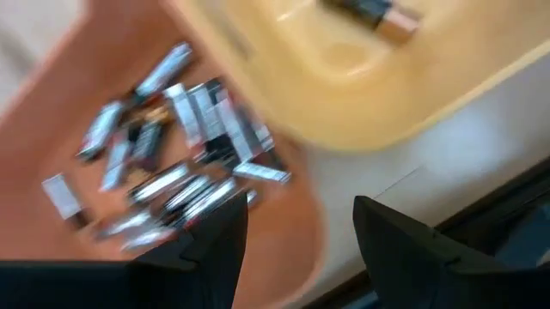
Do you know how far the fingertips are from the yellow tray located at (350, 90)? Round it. Around 7 centimeters.
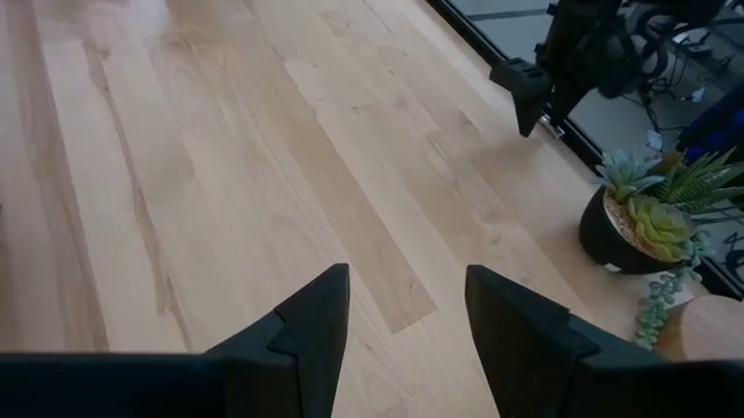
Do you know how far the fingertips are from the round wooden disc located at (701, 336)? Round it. Around 37 centimeters.
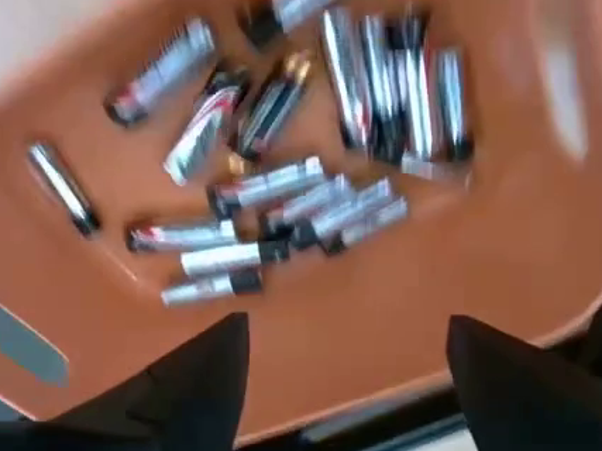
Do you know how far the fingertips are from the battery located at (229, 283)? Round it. Around 11 centimeters.
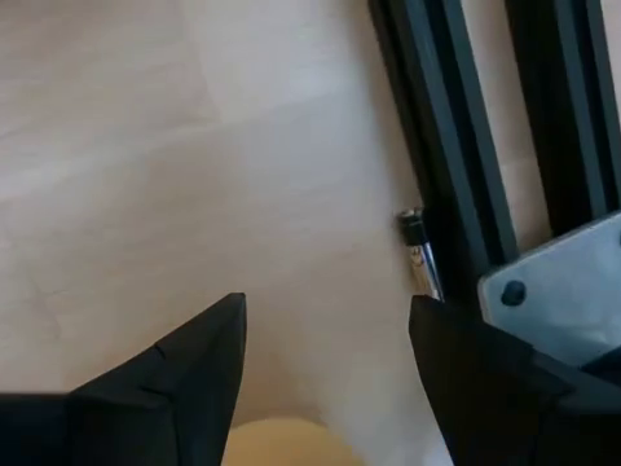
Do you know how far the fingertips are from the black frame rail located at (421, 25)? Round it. Around 10 centimeters.
